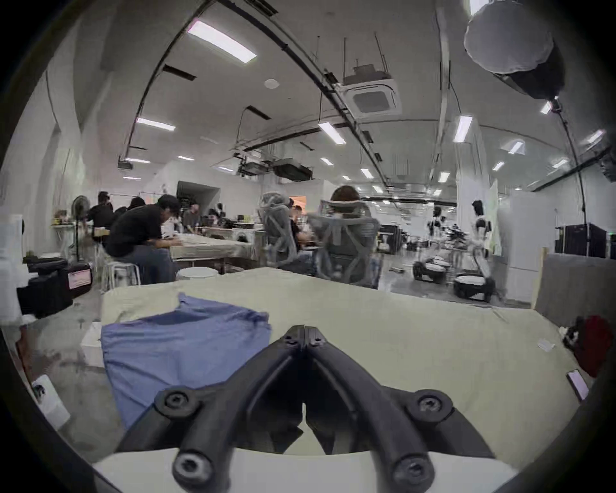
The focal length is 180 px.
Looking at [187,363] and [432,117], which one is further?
[432,117]

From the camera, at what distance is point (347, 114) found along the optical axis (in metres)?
3.81

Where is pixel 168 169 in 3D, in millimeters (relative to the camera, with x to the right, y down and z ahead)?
(-4995, -2779, 4929)

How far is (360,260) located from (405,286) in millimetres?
2068

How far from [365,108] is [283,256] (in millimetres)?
3141

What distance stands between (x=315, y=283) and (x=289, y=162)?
6.27 m

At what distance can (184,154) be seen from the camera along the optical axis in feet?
17.88

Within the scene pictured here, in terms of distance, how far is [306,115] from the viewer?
507.2 centimetres

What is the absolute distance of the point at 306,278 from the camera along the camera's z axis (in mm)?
1193

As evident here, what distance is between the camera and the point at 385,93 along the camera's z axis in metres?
2.17

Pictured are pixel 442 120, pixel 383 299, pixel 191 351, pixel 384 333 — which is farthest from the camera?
pixel 442 120

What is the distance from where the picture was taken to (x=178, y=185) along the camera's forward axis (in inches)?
206.72

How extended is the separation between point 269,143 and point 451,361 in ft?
21.78

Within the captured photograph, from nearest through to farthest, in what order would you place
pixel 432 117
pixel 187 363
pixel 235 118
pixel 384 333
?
pixel 187 363 → pixel 384 333 → pixel 432 117 → pixel 235 118

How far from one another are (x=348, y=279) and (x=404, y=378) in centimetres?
100.5

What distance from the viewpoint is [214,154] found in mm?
6256

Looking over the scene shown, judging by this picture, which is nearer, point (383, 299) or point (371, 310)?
point (371, 310)

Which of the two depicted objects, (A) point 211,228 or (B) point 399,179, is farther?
(B) point 399,179

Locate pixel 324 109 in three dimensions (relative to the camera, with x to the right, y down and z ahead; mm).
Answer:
(513, -4203, 4574)

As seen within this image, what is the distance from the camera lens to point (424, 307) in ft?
2.41

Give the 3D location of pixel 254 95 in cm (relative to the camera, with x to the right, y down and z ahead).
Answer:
(-155.8, -440.3, 397.9)

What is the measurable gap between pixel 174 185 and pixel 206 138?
2253mm

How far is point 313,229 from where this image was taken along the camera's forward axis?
1361 millimetres
